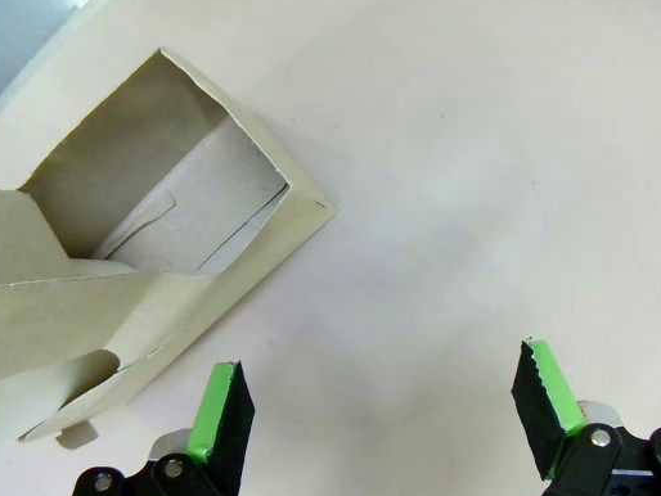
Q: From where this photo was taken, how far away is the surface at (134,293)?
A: Around 151 millimetres.
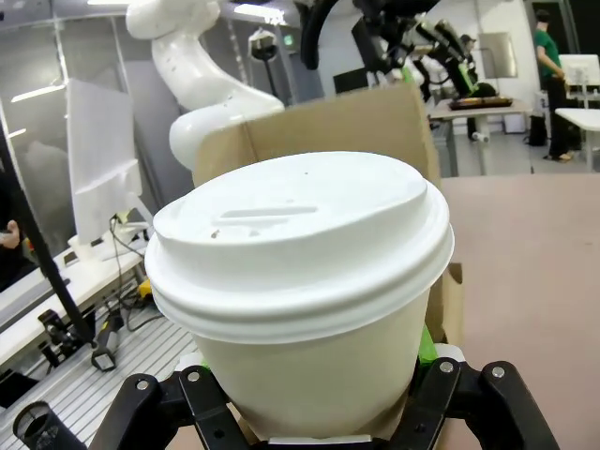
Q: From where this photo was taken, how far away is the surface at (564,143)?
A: Around 3239 millimetres.
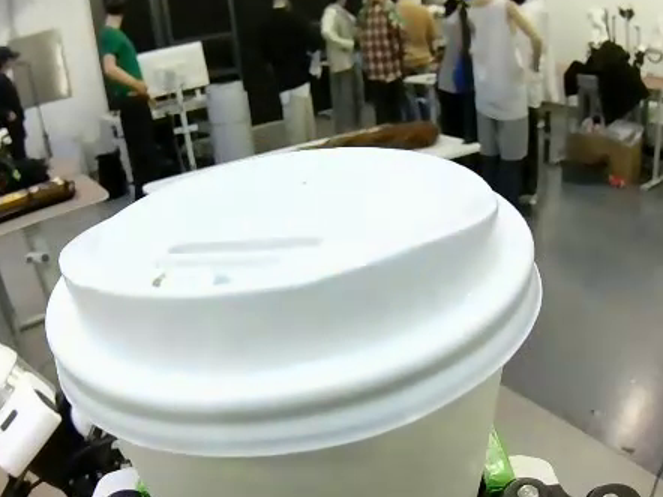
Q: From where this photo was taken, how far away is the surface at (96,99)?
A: Around 5717 millimetres.
